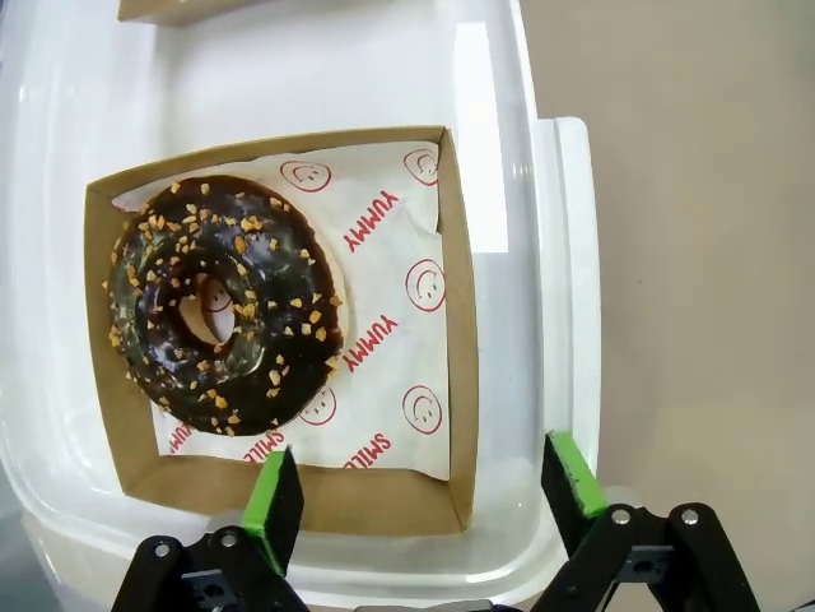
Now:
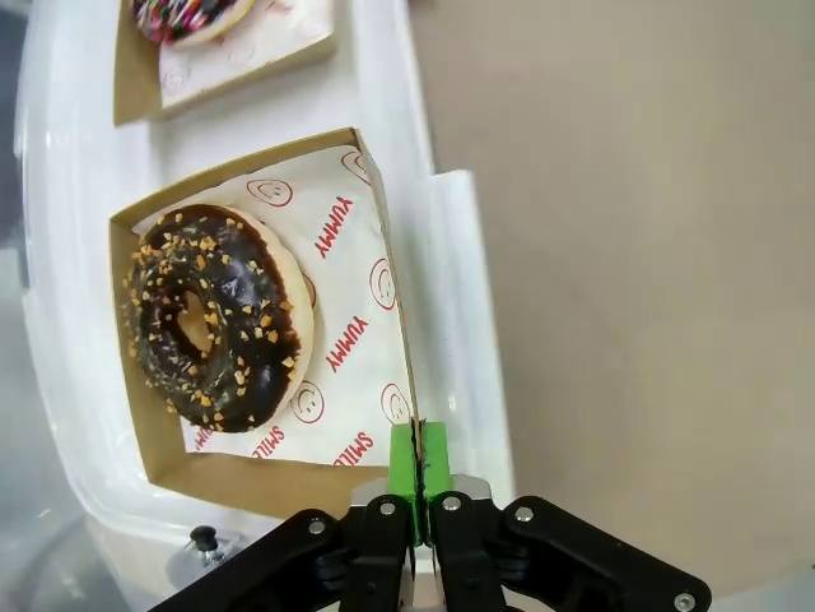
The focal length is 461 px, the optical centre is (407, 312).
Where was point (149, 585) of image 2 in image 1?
[99, 600]
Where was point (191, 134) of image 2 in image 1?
[211, 46]
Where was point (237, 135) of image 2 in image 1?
[271, 51]
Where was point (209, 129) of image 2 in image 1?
[235, 41]
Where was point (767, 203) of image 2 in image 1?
out of view
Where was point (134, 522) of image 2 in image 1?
[79, 525]
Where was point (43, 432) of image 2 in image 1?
out of view
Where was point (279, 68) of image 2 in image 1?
out of view
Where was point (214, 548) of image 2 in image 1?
hidden
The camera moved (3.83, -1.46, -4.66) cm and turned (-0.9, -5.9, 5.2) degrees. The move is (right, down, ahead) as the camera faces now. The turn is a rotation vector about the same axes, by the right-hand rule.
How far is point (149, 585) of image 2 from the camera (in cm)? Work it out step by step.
Same point in image 1: (99, 600)
Lens distortion: too large to triangulate
Depth by eye ≈ 28.5 cm
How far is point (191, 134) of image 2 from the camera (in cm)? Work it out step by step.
Same point in image 1: (211, 46)
Lens distortion: too large to triangulate
Depth by eye ≈ 21.8 cm
